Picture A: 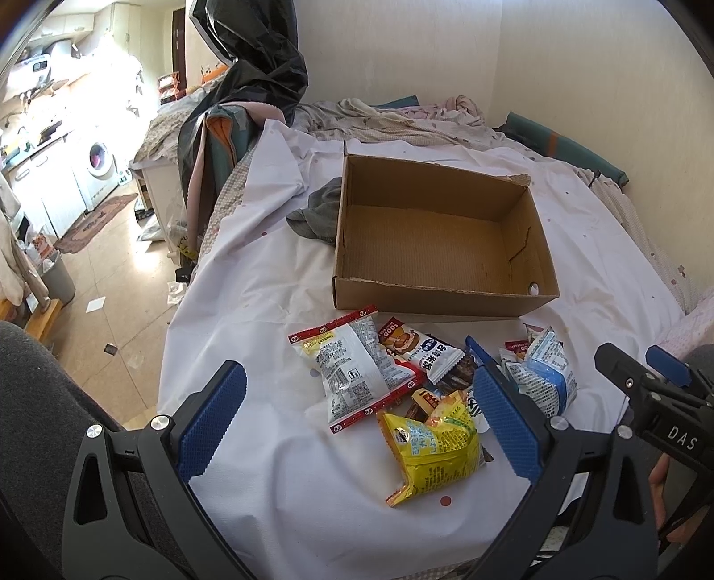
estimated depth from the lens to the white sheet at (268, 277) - 381 millimetres.
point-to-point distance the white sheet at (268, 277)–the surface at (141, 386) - 760 millimetres.
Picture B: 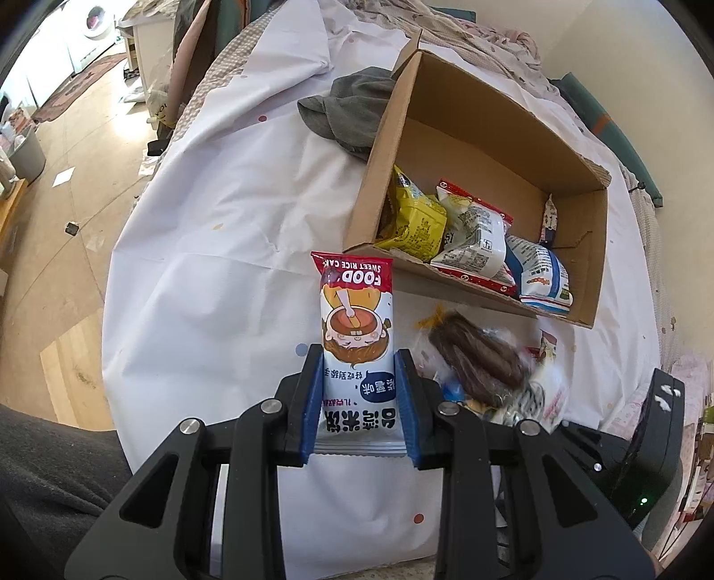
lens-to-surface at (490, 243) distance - 218 millimetres.
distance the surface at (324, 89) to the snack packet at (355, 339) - 379 millimetres.
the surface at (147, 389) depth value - 157 millimetres.
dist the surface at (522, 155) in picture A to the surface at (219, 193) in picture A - 1174 millimetres.
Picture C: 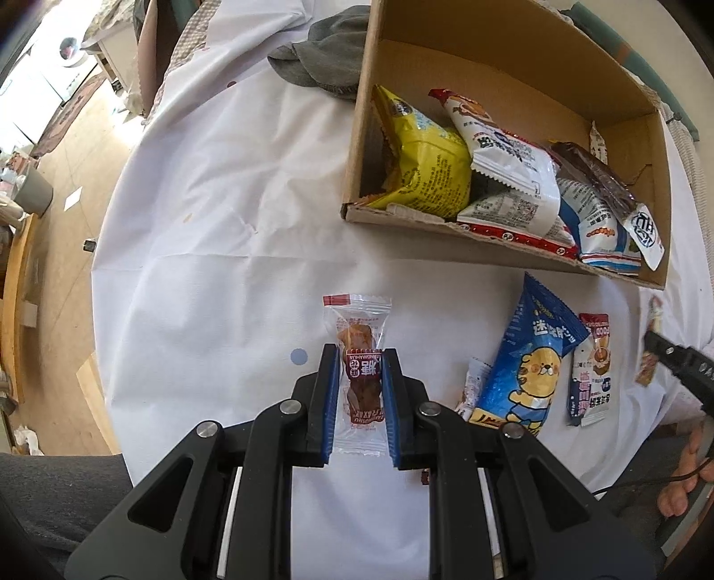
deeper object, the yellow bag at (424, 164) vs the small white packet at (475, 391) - The small white packet.
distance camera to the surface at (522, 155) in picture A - 950 millimetres.
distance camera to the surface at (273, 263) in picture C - 172 millimetres.
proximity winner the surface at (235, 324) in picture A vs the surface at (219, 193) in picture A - The surface at (235, 324) in picture A.
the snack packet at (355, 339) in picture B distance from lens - 118 millimetres.
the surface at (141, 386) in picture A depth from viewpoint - 670 millimetres.
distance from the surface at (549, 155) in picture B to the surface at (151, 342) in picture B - 436 millimetres.
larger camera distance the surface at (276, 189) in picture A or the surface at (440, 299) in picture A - The surface at (276, 189) in picture A.
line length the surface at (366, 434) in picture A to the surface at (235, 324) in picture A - 200 millimetres.
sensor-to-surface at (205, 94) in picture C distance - 193 millimetres.
